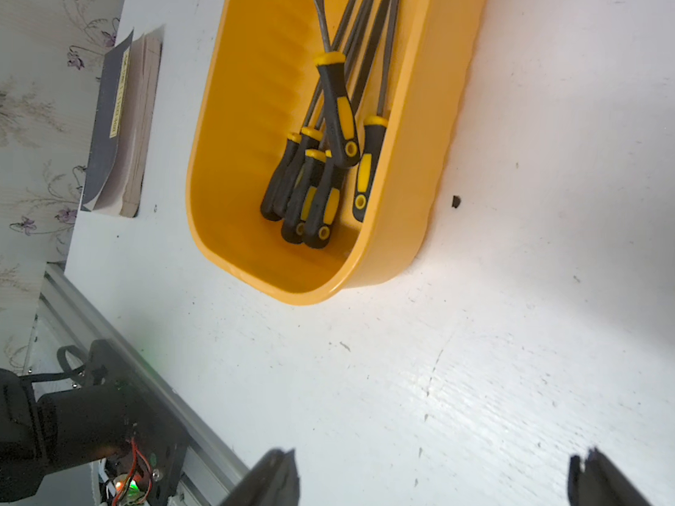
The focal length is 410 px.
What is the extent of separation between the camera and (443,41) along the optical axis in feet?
0.611

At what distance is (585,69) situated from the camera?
175 millimetres

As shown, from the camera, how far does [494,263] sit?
20.2 cm

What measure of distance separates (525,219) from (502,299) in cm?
3.9

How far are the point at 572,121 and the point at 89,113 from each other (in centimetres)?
64.0

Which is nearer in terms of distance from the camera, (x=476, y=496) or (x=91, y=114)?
(x=476, y=496)

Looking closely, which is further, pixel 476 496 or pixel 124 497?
pixel 124 497

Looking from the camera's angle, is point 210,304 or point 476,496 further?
point 210,304

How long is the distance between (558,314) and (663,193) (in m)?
0.067

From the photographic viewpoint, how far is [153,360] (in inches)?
17.18

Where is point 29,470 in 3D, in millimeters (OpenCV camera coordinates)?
(-222, 151, 368)

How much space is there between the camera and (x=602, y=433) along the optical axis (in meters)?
0.163

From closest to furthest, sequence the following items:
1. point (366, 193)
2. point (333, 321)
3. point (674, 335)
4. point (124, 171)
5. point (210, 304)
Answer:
point (674, 335) < point (366, 193) < point (333, 321) < point (210, 304) < point (124, 171)

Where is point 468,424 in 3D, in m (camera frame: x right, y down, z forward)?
(0.069, 0.083, 0.208)

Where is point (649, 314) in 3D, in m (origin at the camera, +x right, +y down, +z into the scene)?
(0.132, 0.025, 0.152)

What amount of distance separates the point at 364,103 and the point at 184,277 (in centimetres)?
23.5

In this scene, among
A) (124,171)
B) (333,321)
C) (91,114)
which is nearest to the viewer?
(333,321)

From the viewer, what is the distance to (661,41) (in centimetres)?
15.3

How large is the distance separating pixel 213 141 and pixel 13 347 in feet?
1.769

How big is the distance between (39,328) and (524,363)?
65.2cm

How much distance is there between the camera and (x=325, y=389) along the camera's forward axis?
280 millimetres

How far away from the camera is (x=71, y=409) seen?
402 millimetres

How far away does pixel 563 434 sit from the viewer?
0.174m
